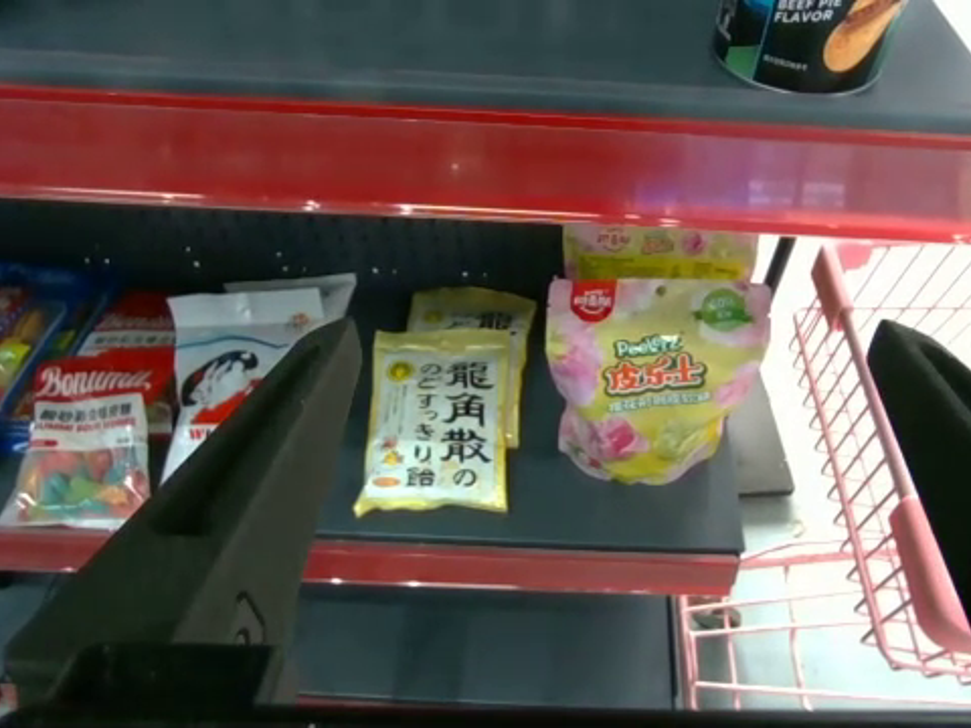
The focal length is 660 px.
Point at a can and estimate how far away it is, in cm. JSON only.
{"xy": [802, 47], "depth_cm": 23.1}
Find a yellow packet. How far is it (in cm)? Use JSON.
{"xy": [433, 456], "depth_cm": 59.7}
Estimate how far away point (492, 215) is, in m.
0.25
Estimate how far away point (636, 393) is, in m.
0.54
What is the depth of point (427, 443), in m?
0.60
